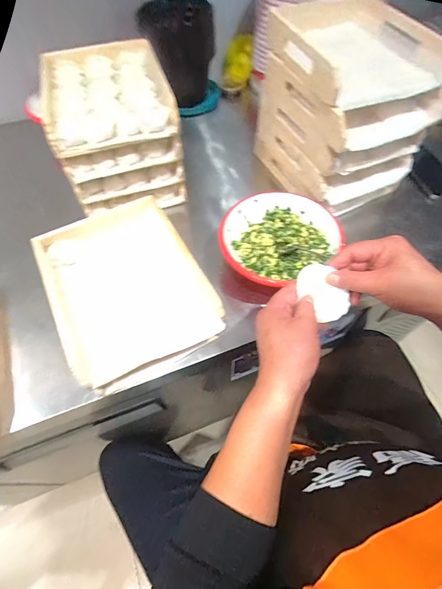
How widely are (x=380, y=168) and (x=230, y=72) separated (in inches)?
24.96

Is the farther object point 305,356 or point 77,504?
point 77,504

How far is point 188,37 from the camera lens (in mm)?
700

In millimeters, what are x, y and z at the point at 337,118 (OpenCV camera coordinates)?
(170, -257, 453)

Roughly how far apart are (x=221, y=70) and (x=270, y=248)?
71.4cm

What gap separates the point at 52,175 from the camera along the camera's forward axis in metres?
0.678

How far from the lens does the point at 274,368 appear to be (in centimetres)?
32.1

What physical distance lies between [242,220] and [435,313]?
1.054 ft

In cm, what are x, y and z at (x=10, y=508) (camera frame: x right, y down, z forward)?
(-68.0, 68.9, 100.4)

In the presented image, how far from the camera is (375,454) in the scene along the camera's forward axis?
13.45 inches

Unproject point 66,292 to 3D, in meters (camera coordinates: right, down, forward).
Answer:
(-0.242, -0.003, 0.487)

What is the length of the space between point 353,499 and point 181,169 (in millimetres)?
561

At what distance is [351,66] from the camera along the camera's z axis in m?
0.549

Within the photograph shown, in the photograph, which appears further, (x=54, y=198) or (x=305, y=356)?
(x=54, y=198)

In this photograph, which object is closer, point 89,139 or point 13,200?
point 89,139

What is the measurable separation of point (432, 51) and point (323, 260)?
345 millimetres

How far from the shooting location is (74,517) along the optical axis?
1014mm

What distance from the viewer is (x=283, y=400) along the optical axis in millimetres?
307

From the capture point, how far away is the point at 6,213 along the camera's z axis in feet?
2.320

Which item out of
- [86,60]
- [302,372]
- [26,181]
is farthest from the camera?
[26,181]

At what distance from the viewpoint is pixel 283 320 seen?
1.142 feet

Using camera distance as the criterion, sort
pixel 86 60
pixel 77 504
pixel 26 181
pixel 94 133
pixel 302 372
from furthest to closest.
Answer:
1. pixel 77 504
2. pixel 26 181
3. pixel 86 60
4. pixel 94 133
5. pixel 302 372

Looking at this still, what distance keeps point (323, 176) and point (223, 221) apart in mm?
188
